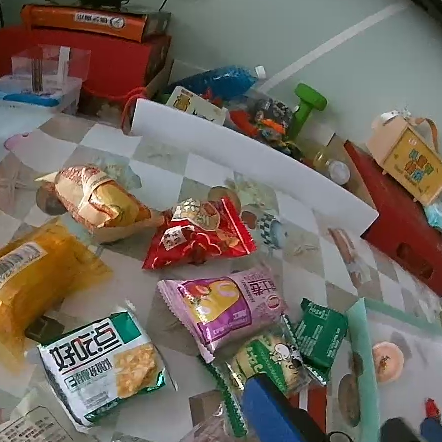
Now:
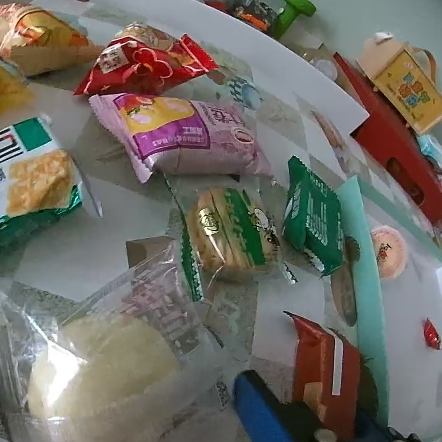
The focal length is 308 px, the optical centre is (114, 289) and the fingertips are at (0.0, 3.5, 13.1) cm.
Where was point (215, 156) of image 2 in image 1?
[253, 326]
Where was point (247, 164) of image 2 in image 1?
[275, 322]
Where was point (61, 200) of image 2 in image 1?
[151, 381]
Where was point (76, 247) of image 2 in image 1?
[156, 406]
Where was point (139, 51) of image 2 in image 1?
[196, 234]
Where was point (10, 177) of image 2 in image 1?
[115, 365]
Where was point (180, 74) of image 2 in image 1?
[227, 253]
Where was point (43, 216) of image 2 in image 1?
[139, 392]
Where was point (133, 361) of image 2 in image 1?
out of view
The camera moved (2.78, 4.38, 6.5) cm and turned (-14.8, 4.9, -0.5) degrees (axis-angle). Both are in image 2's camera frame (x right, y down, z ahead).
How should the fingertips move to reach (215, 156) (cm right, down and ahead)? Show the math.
Same point in image 1: (253, 326)
Lens distortion: too large to triangulate
Depth ≈ 14.6 cm
Right of the camera ≈ 5.3 cm
Down from the camera ≈ -7.0 cm
Offset = (right, down, depth) − fingertips = (5.3, -7.0, 14.6) − (0.0, 3.5, 13.1) = (5.3, -10.5, 1.5) cm
Would closing now pinch that exact spot? no
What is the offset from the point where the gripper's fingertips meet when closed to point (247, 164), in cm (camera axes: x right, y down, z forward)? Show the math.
Same point in image 1: (275, 322)
Lens distortion: too large to triangulate
Depth ≈ 15.6 cm
Right of the camera ≈ 7.7 cm
Down from the camera ≈ -7.2 cm
Offset = (right, down, depth) − fingertips = (7.7, -7.2, 15.6) − (0.0, 3.5, 13.1) = (7.7, -10.7, 2.5) cm
Would closing now pinch that exact spot? no
